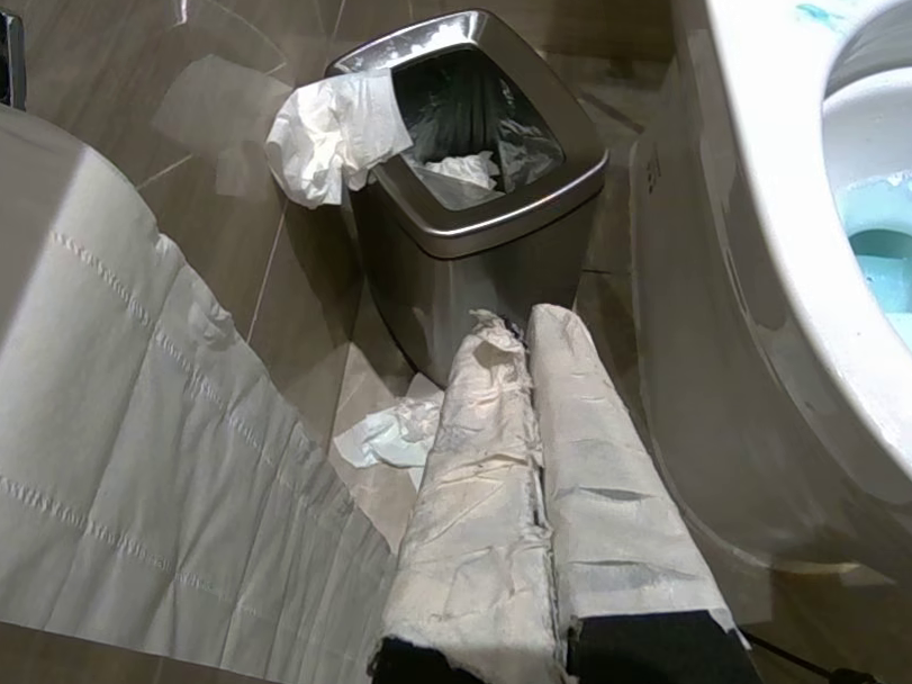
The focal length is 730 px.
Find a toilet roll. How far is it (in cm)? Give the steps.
Location: (29, 459)
Opposite edges: (26, 626), (119, 173)
Size in the image = √((119 − 26)² + (626 − 173)²) = 462 px
Physical size ≈ 10.5 cm
Depth = focal length × physical size ÷ size in the image = 730 × 10.5 ÷ 462 = 16.6 cm
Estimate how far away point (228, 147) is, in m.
0.455
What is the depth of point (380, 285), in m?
0.674
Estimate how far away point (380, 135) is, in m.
0.552
